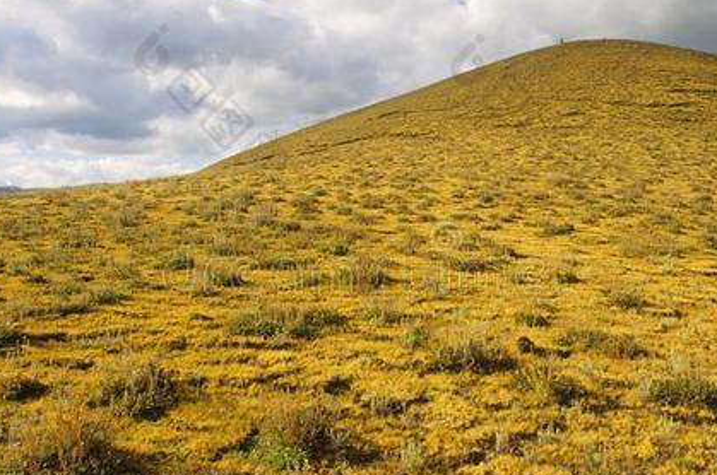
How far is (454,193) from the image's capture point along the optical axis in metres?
23.6

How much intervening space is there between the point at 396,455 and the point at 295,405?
114cm

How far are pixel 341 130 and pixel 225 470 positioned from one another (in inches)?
2011

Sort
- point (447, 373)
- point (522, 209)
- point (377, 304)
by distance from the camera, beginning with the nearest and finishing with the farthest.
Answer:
point (447, 373) < point (377, 304) < point (522, 209)

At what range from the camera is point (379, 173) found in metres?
30.2

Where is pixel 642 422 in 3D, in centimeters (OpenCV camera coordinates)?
(299, 195, 579)

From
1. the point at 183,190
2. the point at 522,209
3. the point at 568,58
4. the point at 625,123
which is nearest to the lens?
the point at 522,209

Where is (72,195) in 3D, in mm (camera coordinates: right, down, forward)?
(-12549, -1824, 24743)

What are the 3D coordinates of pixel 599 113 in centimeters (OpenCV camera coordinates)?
(1873, -960, 4360)

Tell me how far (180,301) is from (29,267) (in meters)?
4.45

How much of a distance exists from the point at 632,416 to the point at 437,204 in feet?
51.8

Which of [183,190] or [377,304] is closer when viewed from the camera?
[377,304]

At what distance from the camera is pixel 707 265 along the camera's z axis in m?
13.0

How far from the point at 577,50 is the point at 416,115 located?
26.9 metres

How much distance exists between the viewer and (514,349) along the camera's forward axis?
7.62 metres

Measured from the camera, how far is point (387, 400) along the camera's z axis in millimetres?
6178

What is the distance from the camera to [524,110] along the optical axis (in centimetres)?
4793

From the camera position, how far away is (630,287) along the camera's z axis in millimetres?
10324

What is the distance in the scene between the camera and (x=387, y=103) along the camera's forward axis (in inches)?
2641

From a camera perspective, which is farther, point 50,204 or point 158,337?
point 50,204

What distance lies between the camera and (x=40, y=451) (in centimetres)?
465

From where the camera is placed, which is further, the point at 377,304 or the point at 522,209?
the point at 522,209

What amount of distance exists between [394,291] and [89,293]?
542cm
